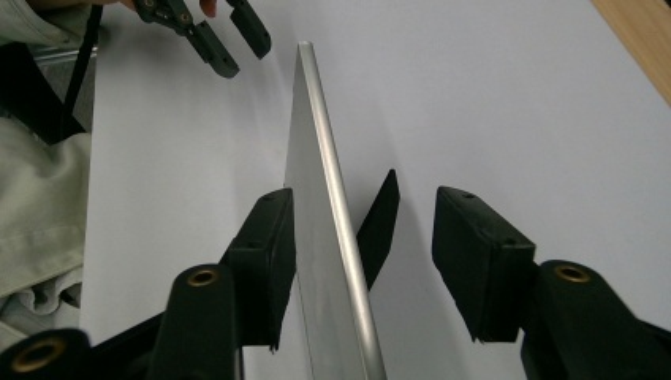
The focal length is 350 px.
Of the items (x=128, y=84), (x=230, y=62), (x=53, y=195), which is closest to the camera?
(x=230, y=62)

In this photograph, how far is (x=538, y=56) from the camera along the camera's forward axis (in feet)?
1.077

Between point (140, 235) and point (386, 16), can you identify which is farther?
point (386, 16)

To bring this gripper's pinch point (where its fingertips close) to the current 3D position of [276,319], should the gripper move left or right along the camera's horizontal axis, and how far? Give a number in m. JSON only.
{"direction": "left", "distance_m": 0.022}

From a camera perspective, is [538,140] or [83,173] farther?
[83,173]

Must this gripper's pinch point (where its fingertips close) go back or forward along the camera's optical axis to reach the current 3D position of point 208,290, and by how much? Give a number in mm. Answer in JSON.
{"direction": "back", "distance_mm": 49}

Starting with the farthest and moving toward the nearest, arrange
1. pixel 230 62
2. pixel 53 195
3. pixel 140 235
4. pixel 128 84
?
pixel 128 84, pixel 53 195, pixel 140 235, pixel 230 62

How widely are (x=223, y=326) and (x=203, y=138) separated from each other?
28.2 cm

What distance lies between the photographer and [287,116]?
0.314 m

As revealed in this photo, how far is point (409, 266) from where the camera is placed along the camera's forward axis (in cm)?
25.8

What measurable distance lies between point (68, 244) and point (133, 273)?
0.086 m

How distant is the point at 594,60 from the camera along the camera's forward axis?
0.324 metres

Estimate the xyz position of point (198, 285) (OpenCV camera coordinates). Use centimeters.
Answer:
(-2.6, 1.8, 6.4)

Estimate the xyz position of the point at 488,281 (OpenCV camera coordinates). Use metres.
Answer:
(0.032, 0.019, 0.072)

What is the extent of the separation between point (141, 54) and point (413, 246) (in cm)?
32.9

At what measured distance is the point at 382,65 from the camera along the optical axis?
0.332m

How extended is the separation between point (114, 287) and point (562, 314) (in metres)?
0.297

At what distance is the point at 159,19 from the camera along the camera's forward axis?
0.239m

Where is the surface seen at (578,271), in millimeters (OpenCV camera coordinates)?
(48, 16, 67)

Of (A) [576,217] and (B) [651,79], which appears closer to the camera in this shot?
(A) [576,217]

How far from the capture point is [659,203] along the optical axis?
26.9 centimetres

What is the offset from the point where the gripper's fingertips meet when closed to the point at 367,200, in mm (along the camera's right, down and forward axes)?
(18, 2, 167)

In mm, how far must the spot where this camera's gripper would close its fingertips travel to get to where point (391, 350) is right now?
165

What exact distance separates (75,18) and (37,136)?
0.693 feet

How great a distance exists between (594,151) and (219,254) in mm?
321

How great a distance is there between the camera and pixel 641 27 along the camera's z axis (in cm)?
35.3

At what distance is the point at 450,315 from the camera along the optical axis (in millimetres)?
243
